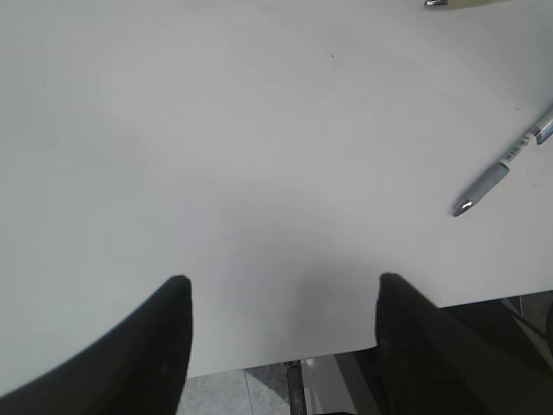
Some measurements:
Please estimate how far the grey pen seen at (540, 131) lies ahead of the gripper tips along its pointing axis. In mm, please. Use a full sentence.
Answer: The forward offset of the grey pen seen at (540, 131) from the gripper's fingertips along the tool axis is 240 millimeters.
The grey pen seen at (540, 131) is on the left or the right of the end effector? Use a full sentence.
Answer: For alignment with the grey pen seen at (540, 131), the direction of travel is right.
